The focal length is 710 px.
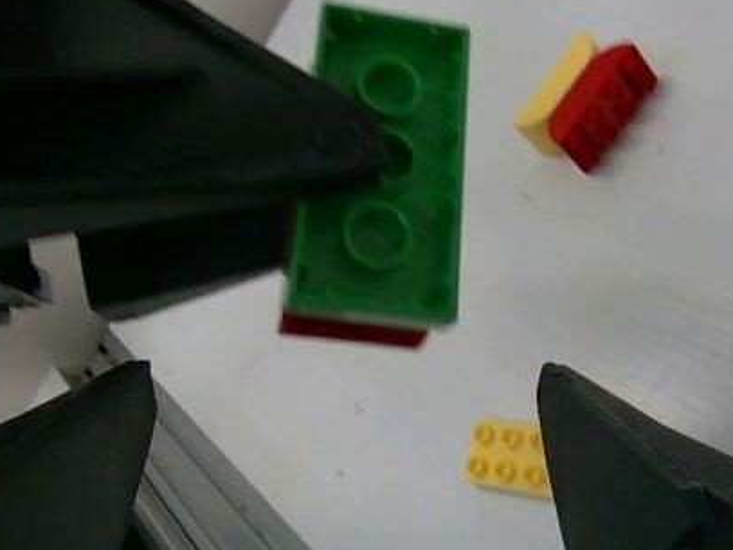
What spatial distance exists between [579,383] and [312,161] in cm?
6.3

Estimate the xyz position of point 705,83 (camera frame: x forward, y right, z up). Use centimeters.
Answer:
(35.7, 17.2, 9.7)

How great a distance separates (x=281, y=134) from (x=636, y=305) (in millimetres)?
250

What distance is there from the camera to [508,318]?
38.0cm

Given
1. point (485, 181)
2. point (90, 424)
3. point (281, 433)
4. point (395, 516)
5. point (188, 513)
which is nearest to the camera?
point (90, 424)

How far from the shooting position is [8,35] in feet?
0.415

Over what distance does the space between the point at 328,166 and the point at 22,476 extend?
0.070 metres

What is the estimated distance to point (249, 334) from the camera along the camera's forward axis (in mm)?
545

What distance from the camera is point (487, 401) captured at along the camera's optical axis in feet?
1.202

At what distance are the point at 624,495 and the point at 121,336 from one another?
26.35 inches

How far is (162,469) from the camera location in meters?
0.558

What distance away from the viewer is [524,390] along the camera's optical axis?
35.3 cm

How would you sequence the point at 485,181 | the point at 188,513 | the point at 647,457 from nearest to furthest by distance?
the point at 647,457 < the point at 485,181 < the point at 188,513

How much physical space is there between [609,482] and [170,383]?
0.538 metres

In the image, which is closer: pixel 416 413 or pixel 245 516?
pixel 416 413

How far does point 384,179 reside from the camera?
135 millimetres

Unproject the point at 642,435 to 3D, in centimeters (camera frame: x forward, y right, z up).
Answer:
(10.2, 4.0, -2.3)

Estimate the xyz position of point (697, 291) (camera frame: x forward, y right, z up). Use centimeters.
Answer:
(31.3, 14.8, -0.7)

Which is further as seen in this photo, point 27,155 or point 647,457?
point 27,155

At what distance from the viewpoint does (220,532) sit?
1.565 ft

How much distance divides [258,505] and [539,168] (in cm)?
27.7

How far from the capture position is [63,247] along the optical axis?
2.408 feet

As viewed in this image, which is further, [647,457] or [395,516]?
[395,516]
